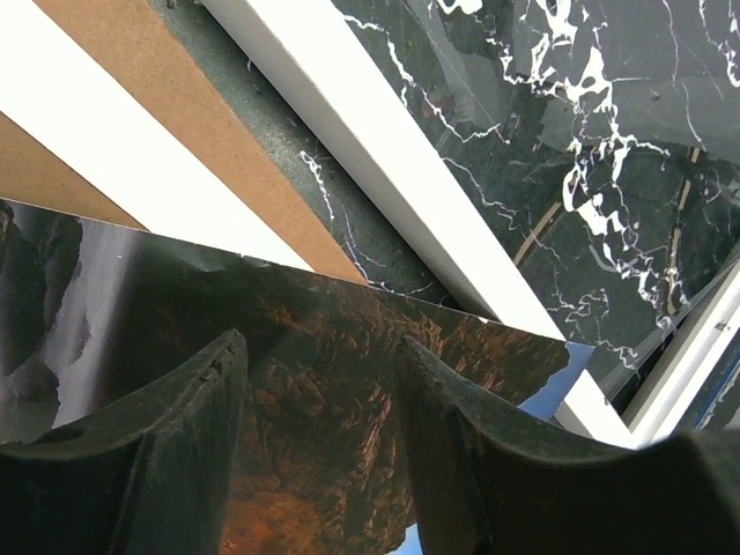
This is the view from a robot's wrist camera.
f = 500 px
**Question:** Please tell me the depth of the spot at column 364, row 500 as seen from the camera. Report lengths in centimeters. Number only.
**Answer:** 22.0

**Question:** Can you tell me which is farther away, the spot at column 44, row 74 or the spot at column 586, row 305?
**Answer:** spot at column 586, row 305

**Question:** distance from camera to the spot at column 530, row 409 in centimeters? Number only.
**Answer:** 24.1

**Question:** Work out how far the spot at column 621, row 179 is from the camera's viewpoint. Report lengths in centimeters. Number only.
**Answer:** 27.4

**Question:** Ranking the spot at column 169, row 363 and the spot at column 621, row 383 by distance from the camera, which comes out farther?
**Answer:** spot at column 621, row 383

